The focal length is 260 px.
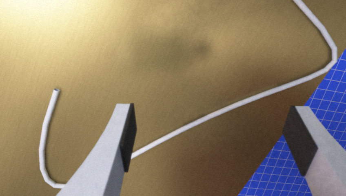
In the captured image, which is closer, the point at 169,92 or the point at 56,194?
the point at 169,92

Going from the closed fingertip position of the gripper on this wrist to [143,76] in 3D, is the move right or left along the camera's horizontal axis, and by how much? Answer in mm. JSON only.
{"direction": "left", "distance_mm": 38}

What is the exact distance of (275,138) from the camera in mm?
215

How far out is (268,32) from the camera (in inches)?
7.06

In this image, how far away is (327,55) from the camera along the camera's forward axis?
0.192 meters

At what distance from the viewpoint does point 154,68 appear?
17.9cm

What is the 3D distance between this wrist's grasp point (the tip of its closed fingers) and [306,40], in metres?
0.116

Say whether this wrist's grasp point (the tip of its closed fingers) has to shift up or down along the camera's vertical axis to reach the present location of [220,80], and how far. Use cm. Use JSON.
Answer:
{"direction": "up", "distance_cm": 2.2}

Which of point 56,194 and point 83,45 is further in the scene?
point 56,194

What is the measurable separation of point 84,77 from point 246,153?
0.144m

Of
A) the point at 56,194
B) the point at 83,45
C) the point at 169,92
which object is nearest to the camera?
the point at 83,45

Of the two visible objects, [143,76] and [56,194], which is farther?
[56,194]

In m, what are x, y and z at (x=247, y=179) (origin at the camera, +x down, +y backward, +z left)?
(0.073, -0.229, -0.066)

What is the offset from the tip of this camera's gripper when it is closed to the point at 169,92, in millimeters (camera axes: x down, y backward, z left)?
(-13, -71, 19)

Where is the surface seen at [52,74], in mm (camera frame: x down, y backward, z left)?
(-15, -172, 81)

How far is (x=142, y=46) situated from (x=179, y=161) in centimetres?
9.9

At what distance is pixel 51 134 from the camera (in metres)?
0.189

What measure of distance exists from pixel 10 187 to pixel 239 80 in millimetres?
196

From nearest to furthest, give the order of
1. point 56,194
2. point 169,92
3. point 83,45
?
point 83,45
point 169,92
point 56,194

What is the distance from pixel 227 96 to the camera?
7.66 inches

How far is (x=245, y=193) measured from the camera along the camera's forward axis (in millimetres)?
236

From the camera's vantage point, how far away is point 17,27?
15.8 centimetres

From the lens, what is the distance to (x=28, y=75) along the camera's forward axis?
17.0 centimetres

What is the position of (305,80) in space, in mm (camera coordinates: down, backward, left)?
(-13, -193, -100)

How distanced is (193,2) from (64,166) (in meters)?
0.155

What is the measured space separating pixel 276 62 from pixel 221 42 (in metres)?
0.046

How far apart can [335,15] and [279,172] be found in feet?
0.446
